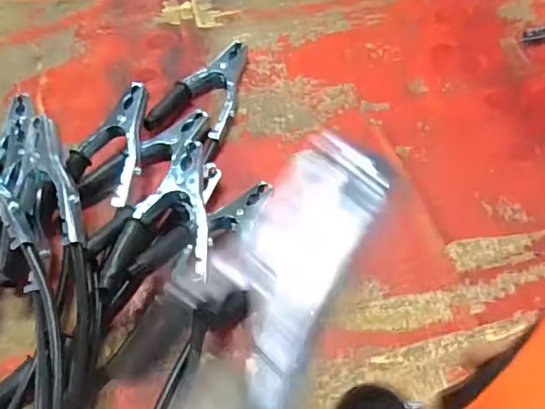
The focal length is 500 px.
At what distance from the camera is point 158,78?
0.577m

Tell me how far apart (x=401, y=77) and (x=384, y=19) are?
0.324 ft

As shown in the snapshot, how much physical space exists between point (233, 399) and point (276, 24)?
541 millimetres

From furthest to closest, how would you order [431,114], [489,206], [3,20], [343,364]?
[3,20]
[431,114]
[489,206]
[343,364]

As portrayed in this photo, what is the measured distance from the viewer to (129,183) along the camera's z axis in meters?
0.455

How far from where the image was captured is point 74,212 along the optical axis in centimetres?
39.6

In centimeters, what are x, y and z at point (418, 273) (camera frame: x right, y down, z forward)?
(12.6, 5.9, 43.3)

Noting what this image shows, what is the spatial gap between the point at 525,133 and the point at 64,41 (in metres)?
0.541

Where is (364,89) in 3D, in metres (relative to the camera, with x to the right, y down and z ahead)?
(0.101, -0.126, 0.551)

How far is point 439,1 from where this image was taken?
2.048 ft

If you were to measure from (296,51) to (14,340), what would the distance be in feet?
1.363

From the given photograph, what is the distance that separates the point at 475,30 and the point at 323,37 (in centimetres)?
18.0

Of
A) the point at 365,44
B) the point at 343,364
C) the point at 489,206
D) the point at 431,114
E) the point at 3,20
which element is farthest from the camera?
the point at 3,20

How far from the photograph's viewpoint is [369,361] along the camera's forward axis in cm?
39.4

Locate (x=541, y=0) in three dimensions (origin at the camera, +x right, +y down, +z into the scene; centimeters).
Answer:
(33.3, -25.3, 62.3)

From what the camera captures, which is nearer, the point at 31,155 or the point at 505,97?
the point at 31,155

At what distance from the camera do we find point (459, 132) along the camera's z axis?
1.697ft

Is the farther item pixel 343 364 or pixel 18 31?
pixel 18 31

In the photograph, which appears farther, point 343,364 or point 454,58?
point 454,58

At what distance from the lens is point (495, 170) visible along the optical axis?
0.490 metres

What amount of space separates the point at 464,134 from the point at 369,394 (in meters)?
0.391

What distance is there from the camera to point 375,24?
1.978 ft

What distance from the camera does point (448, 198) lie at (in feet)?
1.555
